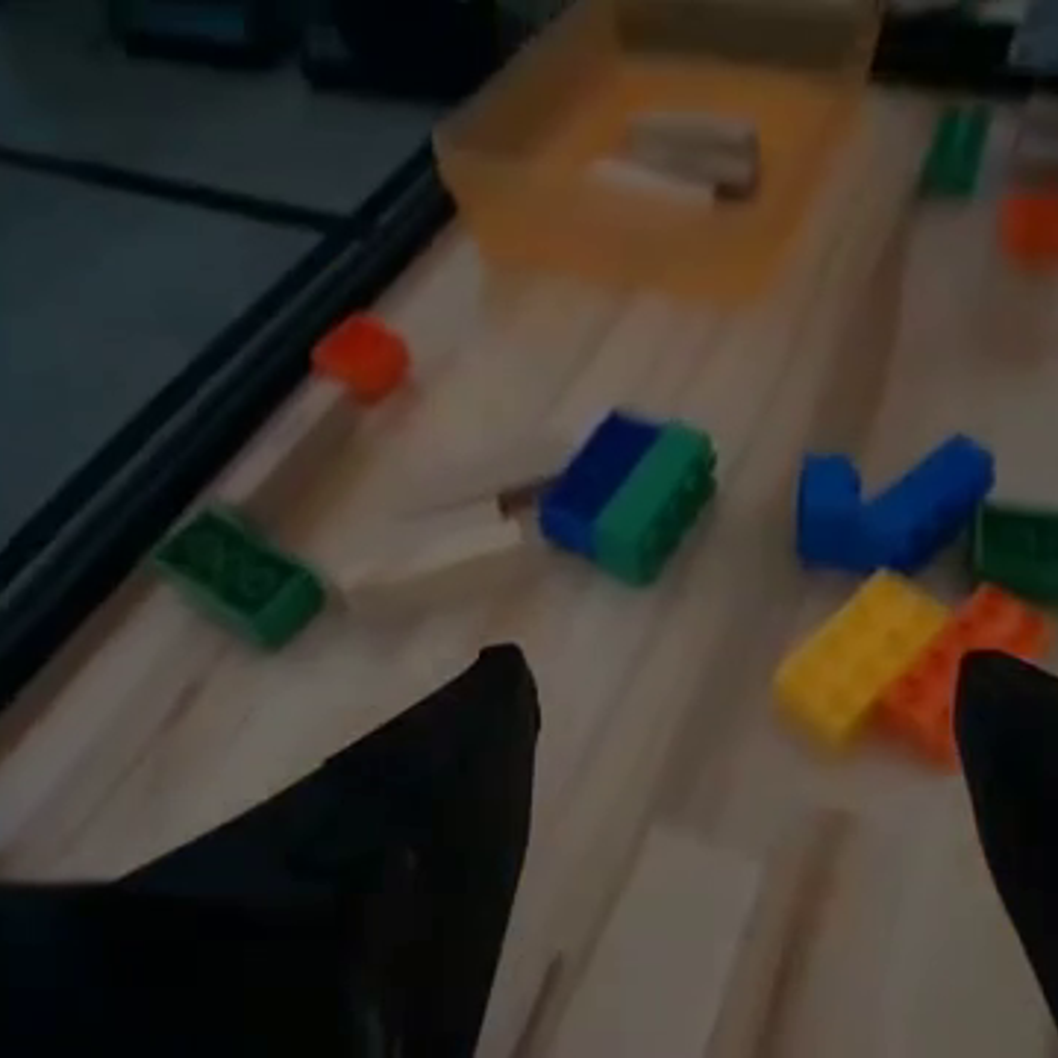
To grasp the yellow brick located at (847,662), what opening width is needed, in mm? Approximately 30mm.
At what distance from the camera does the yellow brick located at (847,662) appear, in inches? Estimated at 13.3in.
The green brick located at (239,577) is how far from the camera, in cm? It's roughly 37.3cm from the lens.
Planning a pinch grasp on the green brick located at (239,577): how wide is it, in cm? Roughly 3.5cm.
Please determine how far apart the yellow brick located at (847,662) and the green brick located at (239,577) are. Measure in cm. Estimated: 23.7cm.
